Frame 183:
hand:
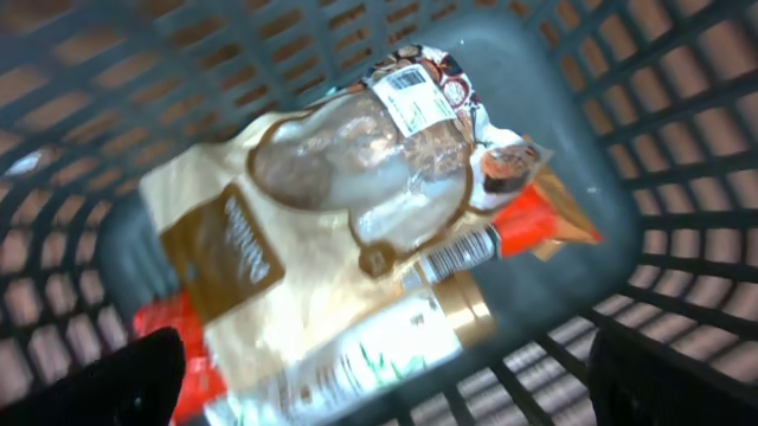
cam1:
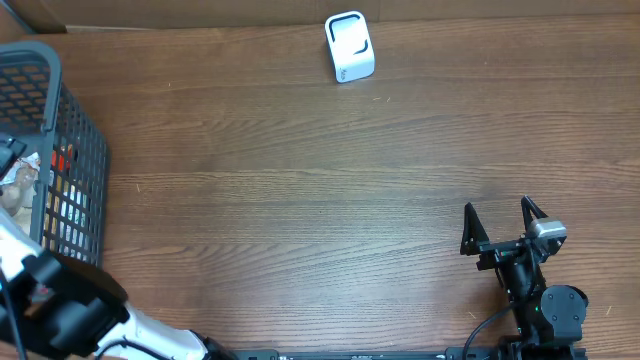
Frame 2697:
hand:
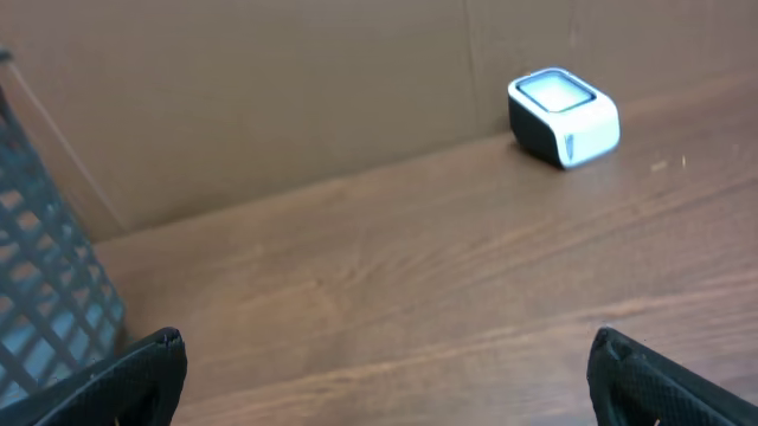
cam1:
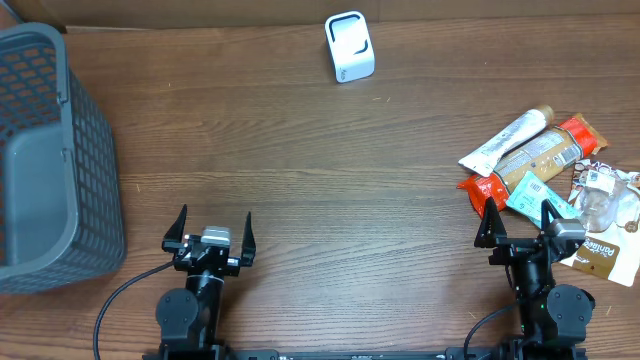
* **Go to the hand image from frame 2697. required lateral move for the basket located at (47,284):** left
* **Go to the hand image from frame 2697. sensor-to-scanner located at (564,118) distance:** 0.446 meters
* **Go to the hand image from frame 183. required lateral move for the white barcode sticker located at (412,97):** right
